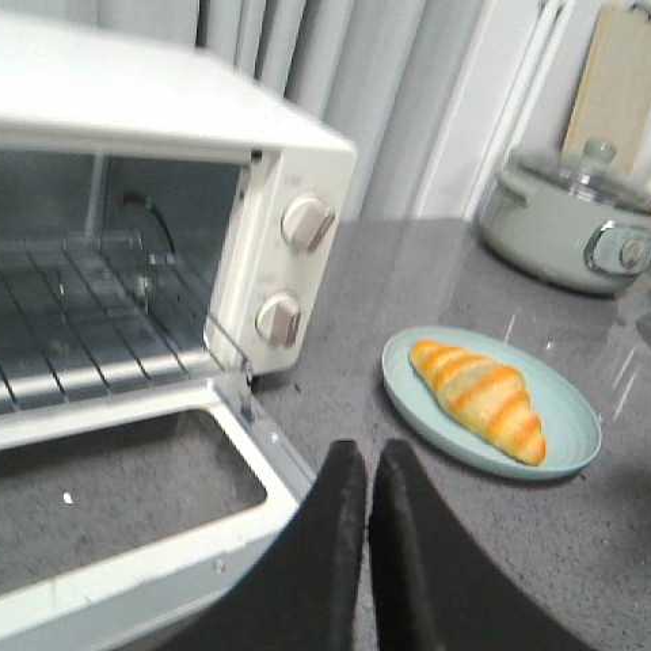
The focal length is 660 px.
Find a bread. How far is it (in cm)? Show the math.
Pixel: (476, 389)
Endpoints: (412, 347), (540, 429)
Apparent size = √((540 − 412)² + (429 − 347)²) = 152 px
Real size ≈ 13.8 cm
Depth = focal length × real size ÷ apparent size = 660 × 13.8 ÷ 152 = 59.9 cm
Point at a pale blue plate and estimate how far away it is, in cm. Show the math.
Pixel: (570, 423)
Endpoints: (382, 351), (593, 457)
Apparent size = √((593 − 382)² + (457 − 351)²) = 236 px
Real size ≈ 19.1 cm
Depth = focal length × real size ÷ apparent size = 660 × 19.1 ÷ 236 = 53.4 cm
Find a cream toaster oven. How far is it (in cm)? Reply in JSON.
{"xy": [139, 204], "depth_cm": 52.4}
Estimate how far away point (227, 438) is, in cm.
41.1
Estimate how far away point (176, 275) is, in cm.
48.5
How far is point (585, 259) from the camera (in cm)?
87.8
